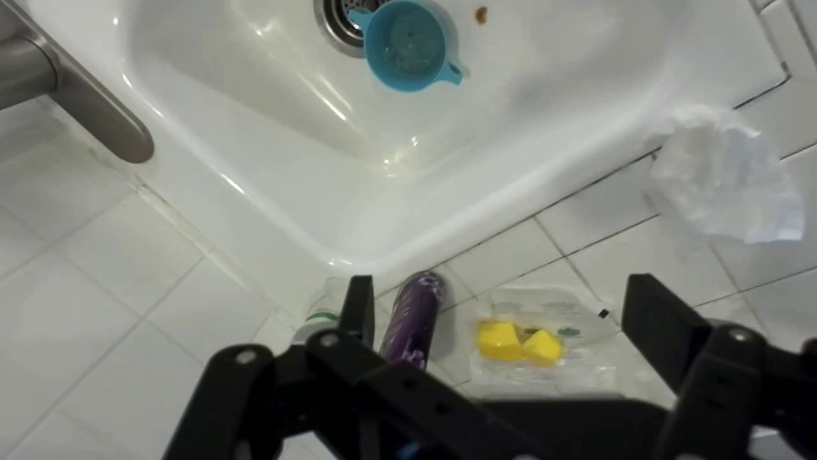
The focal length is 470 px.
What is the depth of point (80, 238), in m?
0.488
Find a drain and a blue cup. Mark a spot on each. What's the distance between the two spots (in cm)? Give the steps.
Drain: at (341, 32), depth ≈ 56.4 cm
Blue cup: at (406, 40), depth ≈ 53.7 cm
Offset in the image plane ≈ 8.1 cm
Depth offset = 56.4 - 53.7 = 2.7 cm
Distance = √(offset in the image plane² + depth offset²) = √(8.1² + 2.7²) = 8.5 cm
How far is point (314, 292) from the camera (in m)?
0.572
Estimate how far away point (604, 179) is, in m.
0.395
